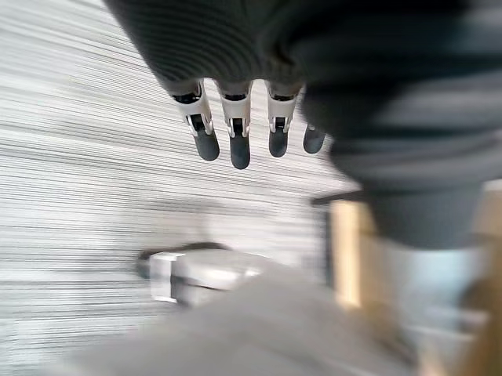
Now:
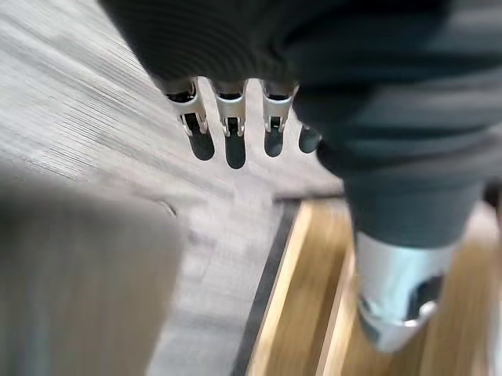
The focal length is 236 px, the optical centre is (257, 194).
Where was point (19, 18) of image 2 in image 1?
[11, 124]
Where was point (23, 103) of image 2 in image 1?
[52, 204]
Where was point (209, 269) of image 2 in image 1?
hidden
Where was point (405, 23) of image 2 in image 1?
on the gripper
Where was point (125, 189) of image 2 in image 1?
[170, 245]
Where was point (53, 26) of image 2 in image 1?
[46, 120]
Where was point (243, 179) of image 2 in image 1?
[266, 195]
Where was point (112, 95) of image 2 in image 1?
[125, 164]
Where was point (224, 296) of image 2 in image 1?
hidden
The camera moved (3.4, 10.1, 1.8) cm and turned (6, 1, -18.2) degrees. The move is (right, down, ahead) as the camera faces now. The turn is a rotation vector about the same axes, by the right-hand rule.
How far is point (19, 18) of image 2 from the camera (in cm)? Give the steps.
Match in image 1: (11, 124)
Lens distortion: too large to triangulate
Depth by eye ~ 40.4 cm
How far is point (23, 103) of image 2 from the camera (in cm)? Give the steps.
Match in image 1: (52, 204)
Lens distortion: small
Without the rotation = (52, 204) rotated by (-6, -1, 18.2) degrees = (49, 163)
Disparity in y = 163 - 103 = 60 px
Pixels from centre = 163 - 194 = -31 px
Depth = (focal length * move down - pixels from centre * move ahead) / disparity = (236 * 10.1 - (-31) * 1.8) / 60 = (2383.6 - (-55.8)) / 60 = 2439.4 / 60 = 40.7 cm
